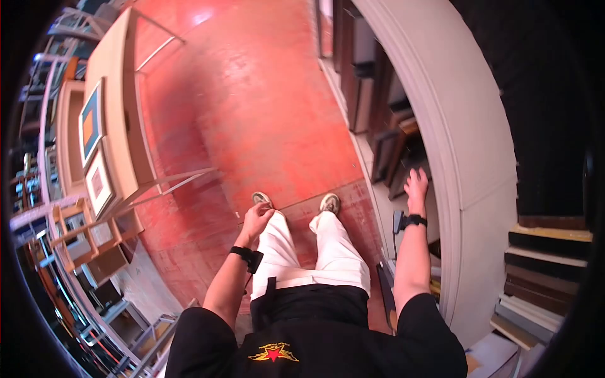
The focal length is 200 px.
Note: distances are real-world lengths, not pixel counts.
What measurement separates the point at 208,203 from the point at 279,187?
604 mm

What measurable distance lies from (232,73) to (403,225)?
141.4cm

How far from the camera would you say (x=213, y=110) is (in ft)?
4.184

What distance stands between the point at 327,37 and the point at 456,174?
822 millimetres

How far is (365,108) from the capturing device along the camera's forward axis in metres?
0.709

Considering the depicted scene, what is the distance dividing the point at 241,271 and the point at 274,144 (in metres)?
0.963

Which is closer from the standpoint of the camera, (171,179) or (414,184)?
(414,184)

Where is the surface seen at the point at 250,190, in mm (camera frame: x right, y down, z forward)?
(-357, 53, 1325)

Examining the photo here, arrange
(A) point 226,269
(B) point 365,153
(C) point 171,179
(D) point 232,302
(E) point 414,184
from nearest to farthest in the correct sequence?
(D) point 232,302 < (A) point 226,269 < (E) point 414,184 < (B) point 365,153 < (C) point 171,179

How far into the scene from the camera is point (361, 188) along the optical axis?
125.5cm

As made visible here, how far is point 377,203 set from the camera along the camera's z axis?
1071mm

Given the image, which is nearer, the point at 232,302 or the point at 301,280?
the point at 232,302

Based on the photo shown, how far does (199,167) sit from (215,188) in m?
0.208

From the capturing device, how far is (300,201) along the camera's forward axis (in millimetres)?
1312

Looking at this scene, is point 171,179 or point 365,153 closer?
point 365,153

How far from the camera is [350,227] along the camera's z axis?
1331 mm

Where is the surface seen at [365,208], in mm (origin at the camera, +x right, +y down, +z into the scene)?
(433, 170, 1271)

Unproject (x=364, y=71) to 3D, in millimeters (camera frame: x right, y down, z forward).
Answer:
(198, -354, 520)

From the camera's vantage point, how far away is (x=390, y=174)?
2.802 ft

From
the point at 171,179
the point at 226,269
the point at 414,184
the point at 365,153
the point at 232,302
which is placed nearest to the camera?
the point at 232,302

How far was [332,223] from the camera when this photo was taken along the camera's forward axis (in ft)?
3.065

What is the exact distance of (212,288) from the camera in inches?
14.40

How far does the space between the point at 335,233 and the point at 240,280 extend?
0.500 m
